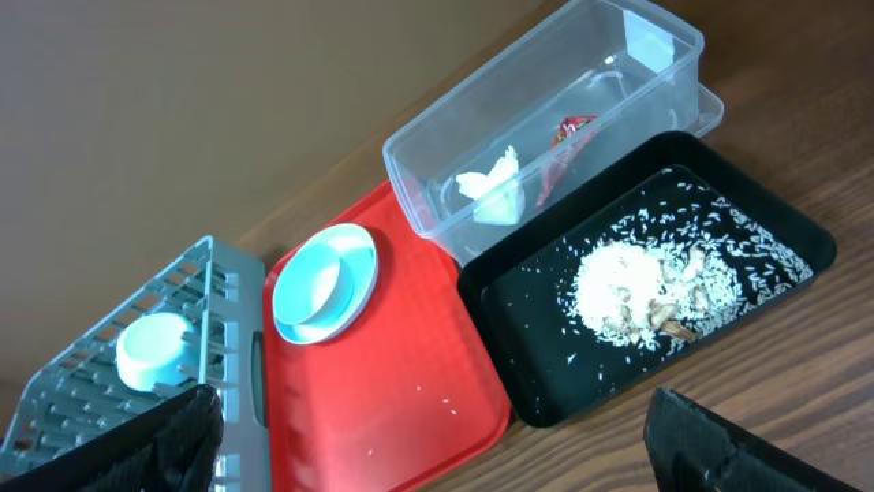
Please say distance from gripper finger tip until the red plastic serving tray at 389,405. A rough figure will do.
412 mm
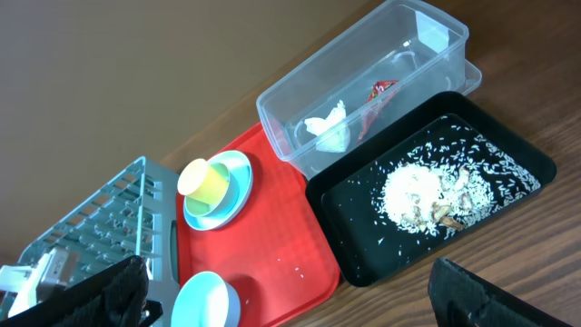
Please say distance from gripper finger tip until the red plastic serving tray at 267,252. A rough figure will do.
413 mm
